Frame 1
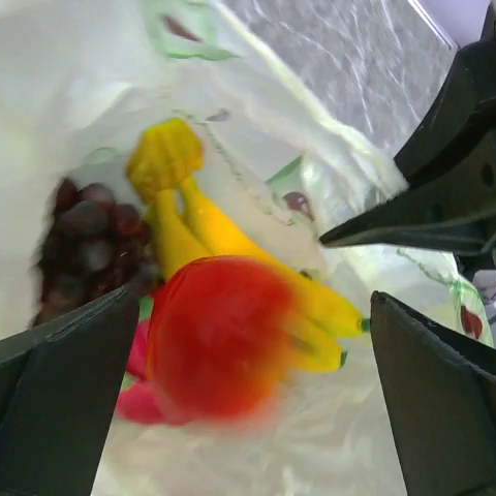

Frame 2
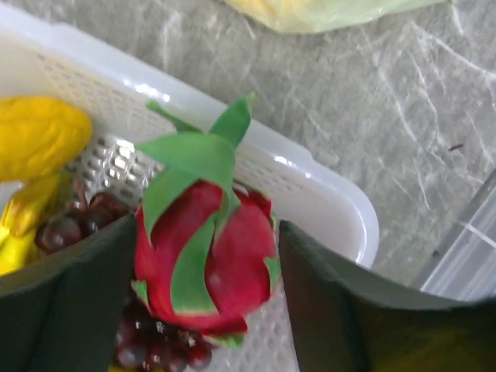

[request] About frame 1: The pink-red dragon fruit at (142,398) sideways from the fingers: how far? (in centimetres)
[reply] Left: 7.8 centimetres
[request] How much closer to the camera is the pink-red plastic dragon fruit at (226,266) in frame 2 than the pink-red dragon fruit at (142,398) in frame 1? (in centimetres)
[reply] 8.8 centimetres
